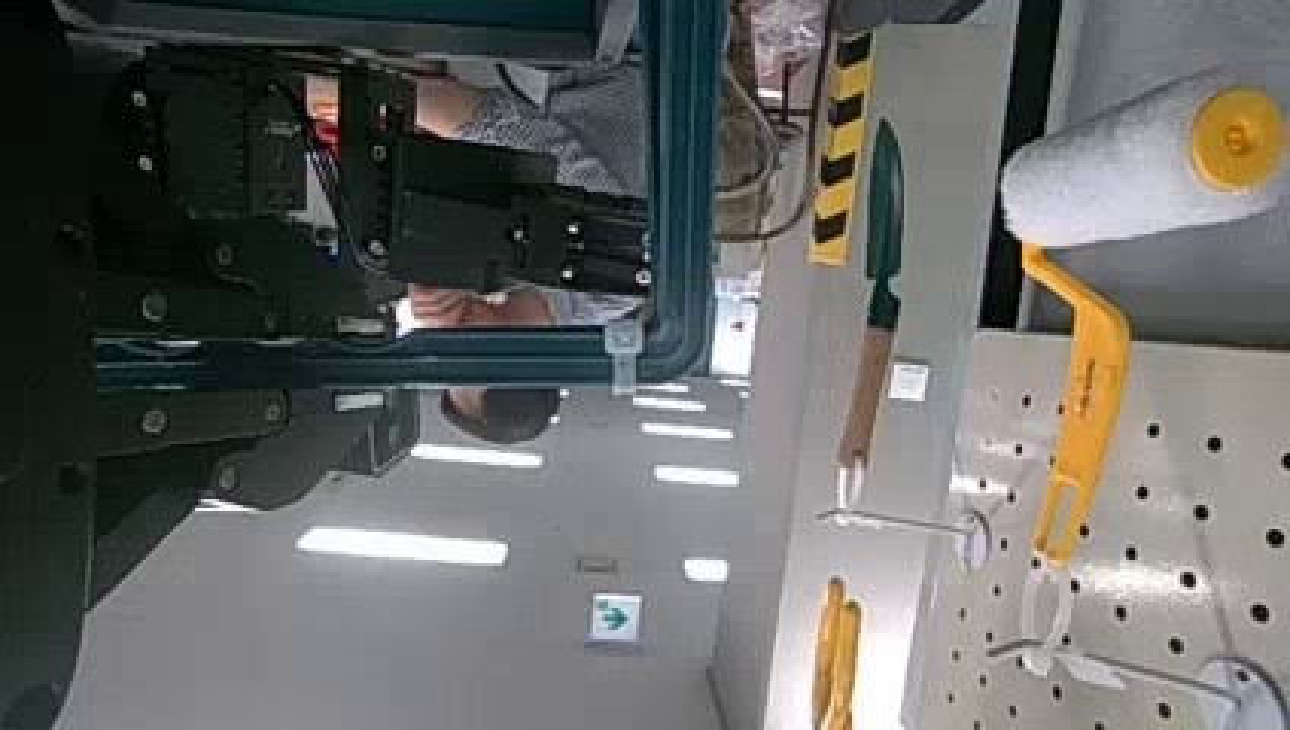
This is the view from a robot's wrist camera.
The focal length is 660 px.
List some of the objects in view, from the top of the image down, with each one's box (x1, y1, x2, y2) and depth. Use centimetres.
- white paint roller: [1001, 64, 1290, 246], 17.7 cm
- yellow-handled tool: [1022, 243, 1132, 569], 22.7 cm
- white pegboard: [919, 332, 1290, 730], 27.7 cm
- ceiling light: [654, 465, 739, 487], 448.9 cm
- ceiling light: [298, 526, 508, 566], 410.8 cm
- ceiling light: [682, 557, 730, 584], 382.0 cm
- yellow-handled tool: [812, 578, 861, 730], 39.8 cm

